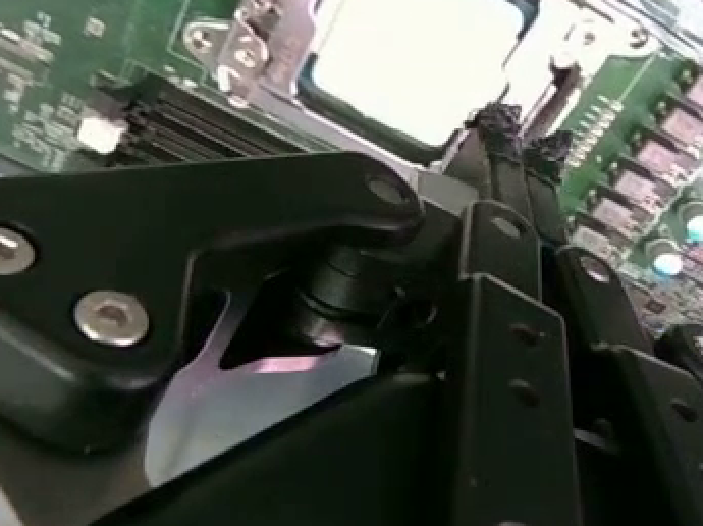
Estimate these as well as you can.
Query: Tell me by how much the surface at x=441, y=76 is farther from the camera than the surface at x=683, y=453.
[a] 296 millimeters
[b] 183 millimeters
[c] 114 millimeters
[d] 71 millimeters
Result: c
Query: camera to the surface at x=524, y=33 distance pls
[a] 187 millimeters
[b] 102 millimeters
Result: a
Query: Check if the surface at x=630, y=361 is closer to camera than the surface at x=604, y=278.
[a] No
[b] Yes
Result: b
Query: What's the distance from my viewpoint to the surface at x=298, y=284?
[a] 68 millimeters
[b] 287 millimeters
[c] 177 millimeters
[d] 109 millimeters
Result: d
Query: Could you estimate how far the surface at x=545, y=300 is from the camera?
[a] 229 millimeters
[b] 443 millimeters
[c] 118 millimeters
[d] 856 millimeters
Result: c
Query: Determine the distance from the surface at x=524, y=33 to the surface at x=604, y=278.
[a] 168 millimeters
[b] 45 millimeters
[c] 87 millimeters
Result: c
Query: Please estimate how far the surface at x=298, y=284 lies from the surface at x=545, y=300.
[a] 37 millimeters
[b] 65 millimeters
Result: a
